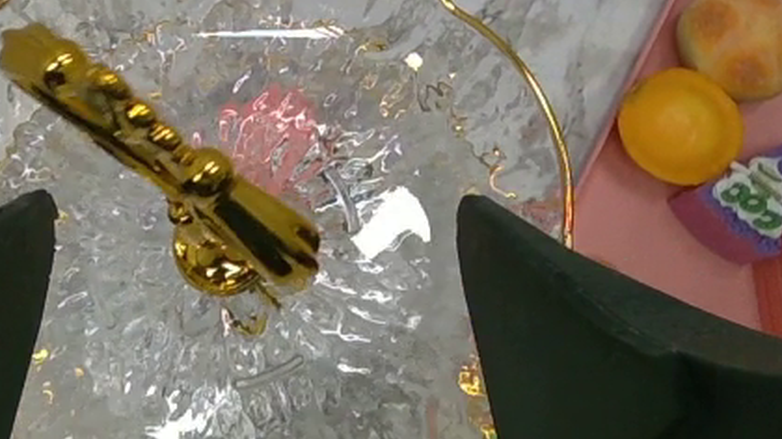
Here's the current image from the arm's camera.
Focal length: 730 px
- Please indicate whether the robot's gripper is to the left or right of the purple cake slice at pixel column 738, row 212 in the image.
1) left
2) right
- 1)
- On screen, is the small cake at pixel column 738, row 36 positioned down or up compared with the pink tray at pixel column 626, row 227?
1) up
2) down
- 1)
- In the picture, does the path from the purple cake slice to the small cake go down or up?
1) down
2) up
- 2)
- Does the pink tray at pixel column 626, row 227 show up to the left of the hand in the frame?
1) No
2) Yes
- 1)
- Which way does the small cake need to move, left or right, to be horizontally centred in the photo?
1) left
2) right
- 1)
